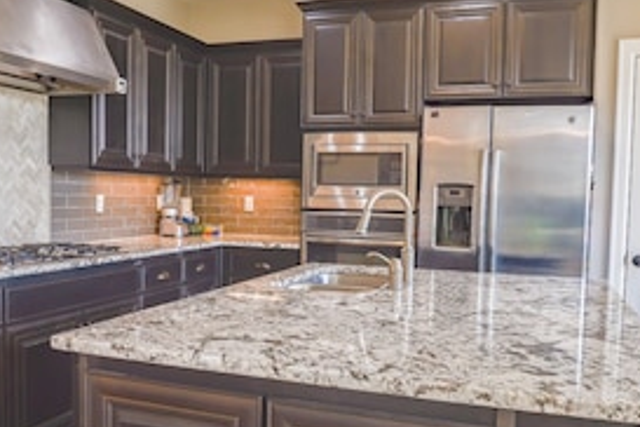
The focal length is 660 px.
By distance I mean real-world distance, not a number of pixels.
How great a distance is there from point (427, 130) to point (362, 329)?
256cm

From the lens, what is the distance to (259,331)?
147 centimetres

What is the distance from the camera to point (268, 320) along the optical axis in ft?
5.27

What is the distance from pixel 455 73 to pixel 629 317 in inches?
95.1

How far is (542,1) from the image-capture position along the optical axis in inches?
152

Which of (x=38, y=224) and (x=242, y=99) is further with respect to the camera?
(x=242, y=99)

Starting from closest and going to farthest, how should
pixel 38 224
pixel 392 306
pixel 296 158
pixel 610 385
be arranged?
1. pixel 610 385
2. pixel 392 306
3. pixel 38 224
4. pixel 296 158

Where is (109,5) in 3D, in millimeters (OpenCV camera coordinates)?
(-1170, -1141, 3671)

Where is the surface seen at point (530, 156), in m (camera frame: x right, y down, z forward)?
(1.17, -0.31, 3.74)

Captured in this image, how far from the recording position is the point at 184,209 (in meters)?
4.81

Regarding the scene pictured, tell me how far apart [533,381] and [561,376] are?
0.08m

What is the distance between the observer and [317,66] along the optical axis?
4.22m

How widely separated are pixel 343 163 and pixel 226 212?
133 centimetres

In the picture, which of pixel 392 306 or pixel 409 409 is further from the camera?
pixel 392 306

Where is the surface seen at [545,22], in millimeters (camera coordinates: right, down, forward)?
(1278, -1082, 3860)

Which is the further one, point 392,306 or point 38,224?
point 38,224

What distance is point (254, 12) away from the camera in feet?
16.5

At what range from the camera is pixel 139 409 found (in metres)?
1.40

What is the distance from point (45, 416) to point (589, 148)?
307cm

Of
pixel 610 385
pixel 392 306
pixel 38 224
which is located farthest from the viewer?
pixel 38 224

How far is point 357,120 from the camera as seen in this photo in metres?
4.15

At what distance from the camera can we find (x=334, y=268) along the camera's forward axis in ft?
8.95

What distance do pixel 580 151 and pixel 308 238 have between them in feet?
5.41
